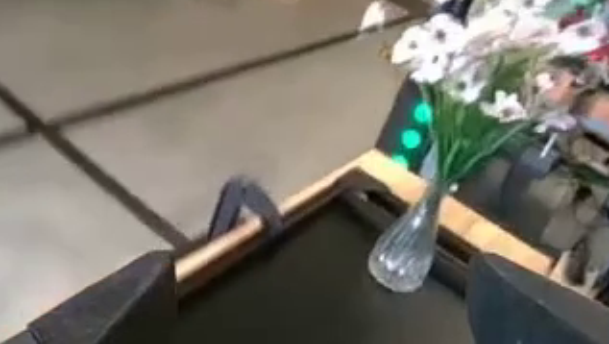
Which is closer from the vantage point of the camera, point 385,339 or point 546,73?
point 546,73

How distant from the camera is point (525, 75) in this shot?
0.57m

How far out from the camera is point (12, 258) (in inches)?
67.88

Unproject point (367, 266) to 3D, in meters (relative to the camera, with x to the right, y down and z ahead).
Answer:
(0.077, 0.115, 0.768)

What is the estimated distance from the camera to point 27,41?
2.76 meters

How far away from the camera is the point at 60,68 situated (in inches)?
104.68

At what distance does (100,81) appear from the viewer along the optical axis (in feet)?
8.76

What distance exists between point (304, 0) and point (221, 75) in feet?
4.92

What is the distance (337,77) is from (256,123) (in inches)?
32.15

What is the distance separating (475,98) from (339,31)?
138.64 inches

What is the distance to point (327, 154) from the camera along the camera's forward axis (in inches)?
107.61

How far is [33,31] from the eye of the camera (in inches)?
111.89

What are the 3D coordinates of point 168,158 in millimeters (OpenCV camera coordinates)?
(-521, -51, 2351)

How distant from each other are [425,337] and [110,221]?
147.7 centimetres

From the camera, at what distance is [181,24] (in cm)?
342.8

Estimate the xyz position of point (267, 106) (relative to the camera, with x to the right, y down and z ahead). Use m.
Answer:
(-0.175, -0.308, 2.943)

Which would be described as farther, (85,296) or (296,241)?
(296,241)

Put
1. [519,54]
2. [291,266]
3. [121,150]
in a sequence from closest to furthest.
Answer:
[519,54] < [291,266] < [121,150]

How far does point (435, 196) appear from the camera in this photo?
726mm

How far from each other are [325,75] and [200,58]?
0.69m

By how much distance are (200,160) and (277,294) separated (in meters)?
1.78

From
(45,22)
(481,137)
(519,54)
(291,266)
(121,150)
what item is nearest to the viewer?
(519,54)

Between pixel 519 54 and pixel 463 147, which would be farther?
pixel 463 147
